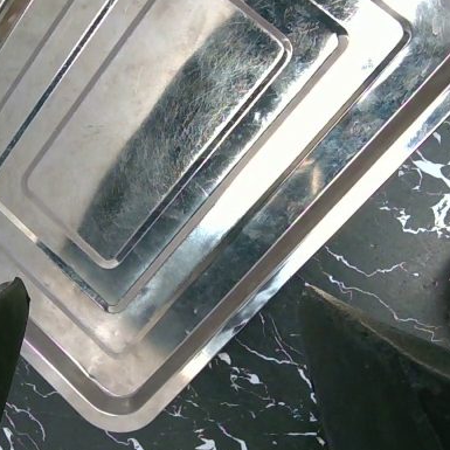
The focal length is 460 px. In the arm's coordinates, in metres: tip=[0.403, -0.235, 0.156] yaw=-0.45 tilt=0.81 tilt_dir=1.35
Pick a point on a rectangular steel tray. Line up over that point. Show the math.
Rectangular steel tray: pixel (149, 129)
Where the gripper would land: (217, 247)
Error right in the image: about -0.043 m
Error up in the image: about 0.073 m
Image right, in the arm's axes = (cos(yaw), sin(yaw)) = (cos(-0.45), sin(-0.45)) = (0.900, -0.435)
Image up, in the arm's axes = (-sin(yaw), cos(yaw)) = (0.435, 0.900)
Move = error right * image right + error up * image up = -0.043 * (0.900, -0.435) + 0.073 * (0.435, 0.900) = (-0.007, 0.084) m
Goal = tip + move = (0.403, -0.235) + (-0.007, 0.084) = (0.396, -0.151) m
Length of the move = sqrt((-0.007)^2 + 0.084^2) = 0.084 m
Lined up already (within 0.02 m)? 0.084 >= 0.02, so no
